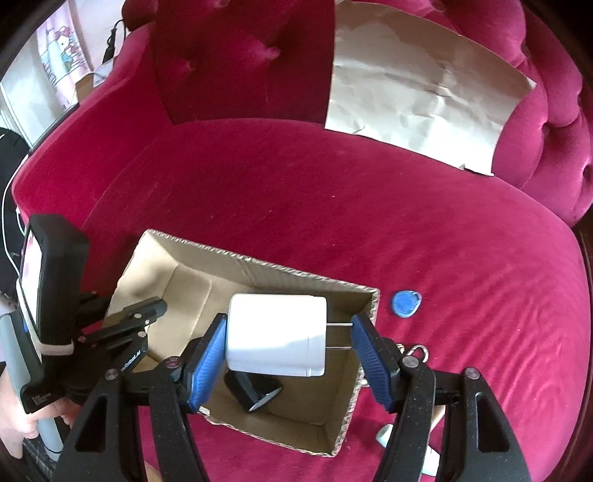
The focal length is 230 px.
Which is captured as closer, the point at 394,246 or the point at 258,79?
the point at 394,246

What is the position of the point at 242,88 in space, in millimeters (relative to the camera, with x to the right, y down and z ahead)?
(-97, -321, 336)

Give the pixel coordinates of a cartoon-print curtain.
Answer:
(61, 56)

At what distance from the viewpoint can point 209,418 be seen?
110 mm

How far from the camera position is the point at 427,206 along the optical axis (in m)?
0.248

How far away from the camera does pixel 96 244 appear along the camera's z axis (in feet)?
0.871

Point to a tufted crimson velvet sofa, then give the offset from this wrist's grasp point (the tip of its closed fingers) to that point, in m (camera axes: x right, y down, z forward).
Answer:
(333,207), offset (0.045, -0.094, 0.127)

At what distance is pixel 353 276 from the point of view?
219 mm

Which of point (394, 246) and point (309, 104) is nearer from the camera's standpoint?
point (394, 246)

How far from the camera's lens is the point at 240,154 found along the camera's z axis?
0.315m

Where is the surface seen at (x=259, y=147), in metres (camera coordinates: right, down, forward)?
(-0.051, -0.169, 0.319)

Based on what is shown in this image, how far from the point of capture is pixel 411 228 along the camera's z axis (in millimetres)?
236

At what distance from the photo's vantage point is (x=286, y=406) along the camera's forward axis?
16.8 cm

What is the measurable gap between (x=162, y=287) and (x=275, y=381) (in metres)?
0.156

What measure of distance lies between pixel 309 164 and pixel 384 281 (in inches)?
7.18

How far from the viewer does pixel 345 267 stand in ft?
0.736

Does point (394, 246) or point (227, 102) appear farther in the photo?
point (227, 102)

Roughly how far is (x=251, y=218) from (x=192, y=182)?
0.404ft

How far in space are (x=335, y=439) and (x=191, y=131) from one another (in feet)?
1.674
